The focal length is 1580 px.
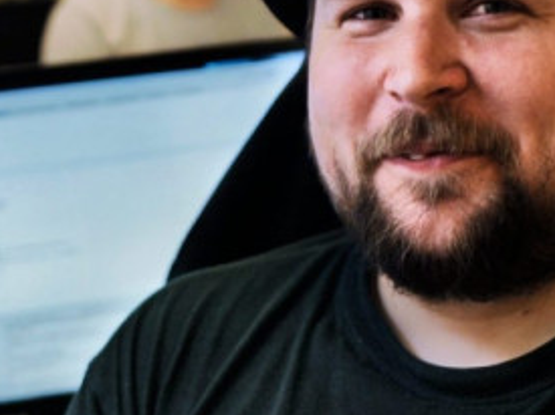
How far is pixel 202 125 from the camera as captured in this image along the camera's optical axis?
1652mm

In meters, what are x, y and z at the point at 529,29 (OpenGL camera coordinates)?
(0.17, 0.12, -1.11)

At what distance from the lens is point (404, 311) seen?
4.03 feet

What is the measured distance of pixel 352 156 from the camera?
1170 millimetres

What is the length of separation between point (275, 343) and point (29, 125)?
1.47 ft

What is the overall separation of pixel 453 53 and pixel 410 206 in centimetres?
11

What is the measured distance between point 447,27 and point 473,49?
25mm

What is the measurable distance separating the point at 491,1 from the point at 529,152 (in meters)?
0.11

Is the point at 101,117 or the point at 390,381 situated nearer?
the point at 390,381

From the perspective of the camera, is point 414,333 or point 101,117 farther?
point 101,117

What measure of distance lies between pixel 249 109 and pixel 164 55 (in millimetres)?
116

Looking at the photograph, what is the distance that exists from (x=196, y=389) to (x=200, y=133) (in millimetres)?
447

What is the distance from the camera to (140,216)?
64.8 inches

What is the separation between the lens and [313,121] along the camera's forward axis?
1221 mm

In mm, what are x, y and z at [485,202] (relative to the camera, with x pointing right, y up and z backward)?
(144, 4, -1119)

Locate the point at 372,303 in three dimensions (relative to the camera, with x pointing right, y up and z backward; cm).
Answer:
(7, -7, -124)

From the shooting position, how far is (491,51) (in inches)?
43.7

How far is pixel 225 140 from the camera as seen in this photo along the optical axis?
166 cm

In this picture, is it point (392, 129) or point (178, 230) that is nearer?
point (392, 129)

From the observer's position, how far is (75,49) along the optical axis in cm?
292

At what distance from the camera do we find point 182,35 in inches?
120
